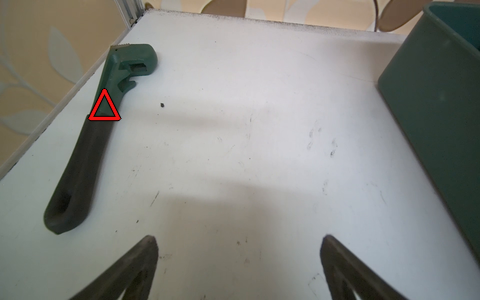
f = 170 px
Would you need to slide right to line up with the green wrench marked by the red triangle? no
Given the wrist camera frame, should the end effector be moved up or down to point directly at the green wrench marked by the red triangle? up
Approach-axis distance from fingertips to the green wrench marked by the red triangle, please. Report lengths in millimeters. 128mm
